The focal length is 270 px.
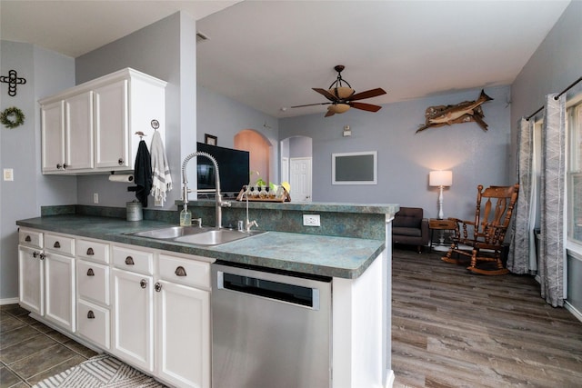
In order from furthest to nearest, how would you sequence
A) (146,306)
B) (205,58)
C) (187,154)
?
(205,58) → (187,154) → (146,306)

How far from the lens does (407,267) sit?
12.9 feet

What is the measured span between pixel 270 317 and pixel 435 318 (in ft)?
6.55

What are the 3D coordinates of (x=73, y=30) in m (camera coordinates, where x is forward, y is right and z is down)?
(2.50, -2.03, -1.53)

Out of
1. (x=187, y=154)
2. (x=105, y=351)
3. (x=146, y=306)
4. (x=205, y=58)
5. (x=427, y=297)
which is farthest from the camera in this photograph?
(x=205, y=58)

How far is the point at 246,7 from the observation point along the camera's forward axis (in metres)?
2.54

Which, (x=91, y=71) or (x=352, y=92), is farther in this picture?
(x=352, y=92)

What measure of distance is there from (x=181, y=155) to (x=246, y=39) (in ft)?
5.65

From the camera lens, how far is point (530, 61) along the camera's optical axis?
3586mm

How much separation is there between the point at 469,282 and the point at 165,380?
3462mm

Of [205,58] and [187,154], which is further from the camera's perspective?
[205,58]

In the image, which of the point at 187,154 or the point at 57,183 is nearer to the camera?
the point at 187,154

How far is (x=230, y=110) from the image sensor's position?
16.9ft

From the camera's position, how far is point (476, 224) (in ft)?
12.8

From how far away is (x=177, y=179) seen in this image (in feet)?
7.54

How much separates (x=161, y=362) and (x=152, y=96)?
6.40 feet

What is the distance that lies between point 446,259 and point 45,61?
5775 millimetres

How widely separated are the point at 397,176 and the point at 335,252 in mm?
4732

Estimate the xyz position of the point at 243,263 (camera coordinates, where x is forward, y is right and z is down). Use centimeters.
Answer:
(121, -22, 31)

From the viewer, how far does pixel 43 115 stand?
274 cm

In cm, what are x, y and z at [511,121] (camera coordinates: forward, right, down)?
(455, 375, -124)

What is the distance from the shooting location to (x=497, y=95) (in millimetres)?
4660

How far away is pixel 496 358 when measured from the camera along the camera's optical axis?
1.86 m
